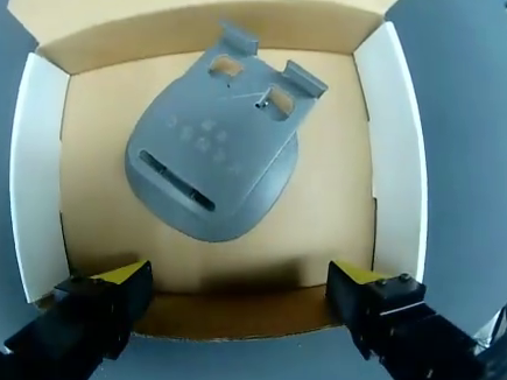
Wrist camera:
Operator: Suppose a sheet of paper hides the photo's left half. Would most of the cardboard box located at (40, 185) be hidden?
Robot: yes
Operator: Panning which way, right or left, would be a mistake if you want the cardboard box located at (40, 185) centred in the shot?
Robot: right
